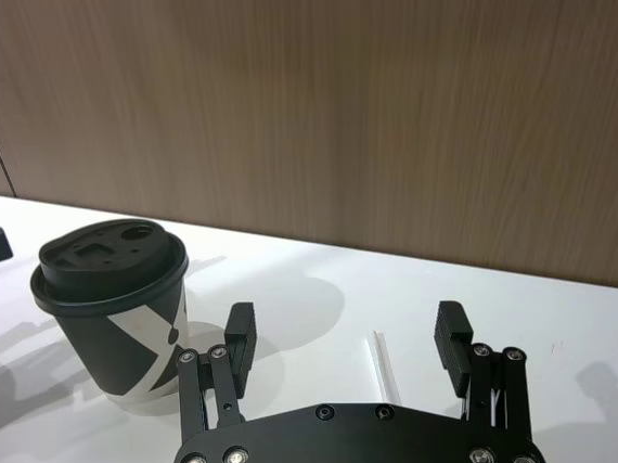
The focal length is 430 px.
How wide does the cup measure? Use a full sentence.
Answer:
The span of the cup from edge to edge is 7.6cm.
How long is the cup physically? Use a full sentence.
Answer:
A ruler laid along the cup would read about 11.2cm.
